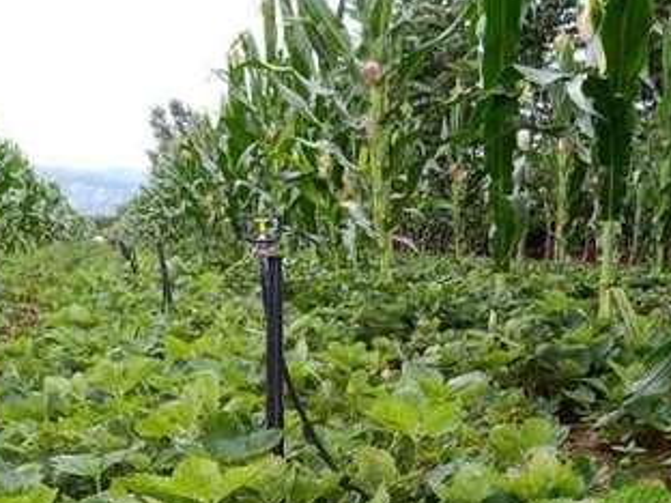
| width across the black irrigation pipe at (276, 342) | 0.02 metres. |
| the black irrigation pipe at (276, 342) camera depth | 1.69 metres. |
